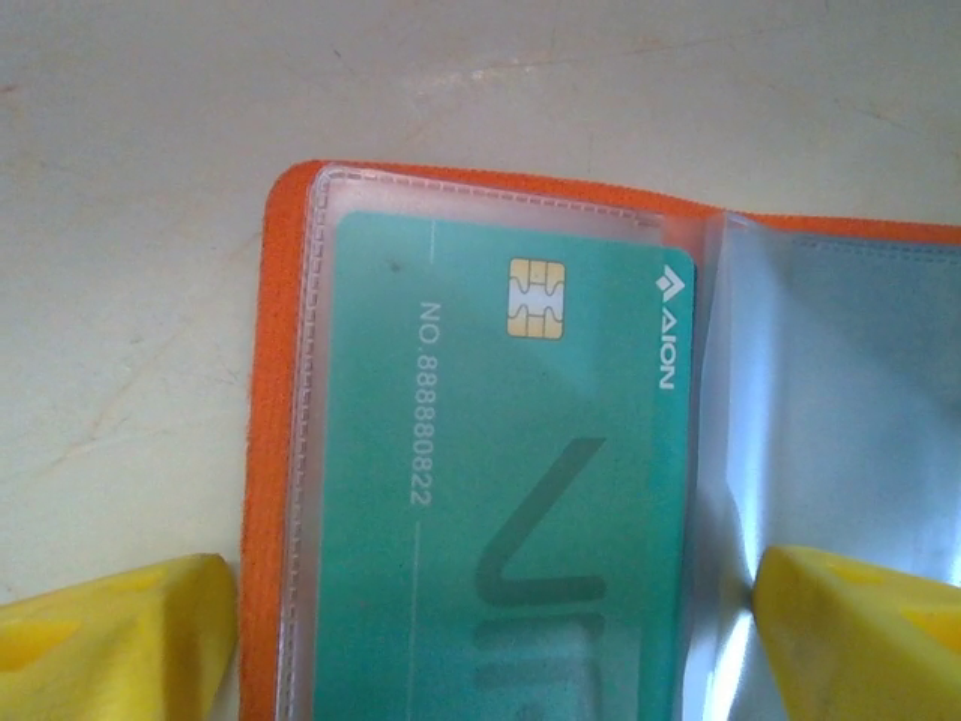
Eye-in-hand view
Verify: TCP axis passes within 0.72 inches of the card holder near (286, 374).
Answer: No
sideways + vertical offset from gripper axis to the teal credit card near (494, 496)
Answer in inches.
Answer: Right 0.0 inches; up 0.7 inches
